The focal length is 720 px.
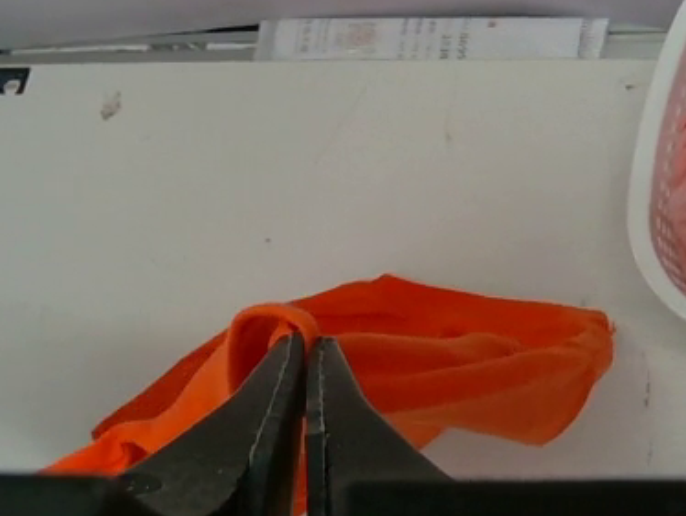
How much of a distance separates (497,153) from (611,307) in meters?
0.143

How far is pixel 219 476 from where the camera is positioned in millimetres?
77

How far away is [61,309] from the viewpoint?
0.710 meters

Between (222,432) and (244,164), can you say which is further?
(244,164)

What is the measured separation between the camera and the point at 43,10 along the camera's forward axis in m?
0.776

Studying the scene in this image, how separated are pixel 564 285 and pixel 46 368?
0.496m

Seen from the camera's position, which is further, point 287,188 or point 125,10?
point 125,10

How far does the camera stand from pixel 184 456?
84mm

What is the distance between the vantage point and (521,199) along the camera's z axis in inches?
20.50

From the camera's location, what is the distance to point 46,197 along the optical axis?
0.763m

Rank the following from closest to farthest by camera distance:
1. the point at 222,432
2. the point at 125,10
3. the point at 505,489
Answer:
the point at 505,489
the point at 222,432
the point at 125,10

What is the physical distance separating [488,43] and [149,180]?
342 mm

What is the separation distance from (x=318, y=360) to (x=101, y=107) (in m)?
0.703

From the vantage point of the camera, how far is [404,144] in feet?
1.895

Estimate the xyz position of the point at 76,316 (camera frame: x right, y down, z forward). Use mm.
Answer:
(-261, 58, 698)

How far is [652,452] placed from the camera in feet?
1.444

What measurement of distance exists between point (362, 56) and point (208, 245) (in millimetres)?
215

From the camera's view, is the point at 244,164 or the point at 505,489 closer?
the point at 505,489

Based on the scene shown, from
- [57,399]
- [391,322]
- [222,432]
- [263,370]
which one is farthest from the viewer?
[57,399]

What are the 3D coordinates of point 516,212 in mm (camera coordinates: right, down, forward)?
(125, -33, 520)

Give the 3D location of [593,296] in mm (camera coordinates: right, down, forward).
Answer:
(167, 26, 480)

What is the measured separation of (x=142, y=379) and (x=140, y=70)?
0.322 m

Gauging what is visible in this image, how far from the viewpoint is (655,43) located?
51.8 centimetres
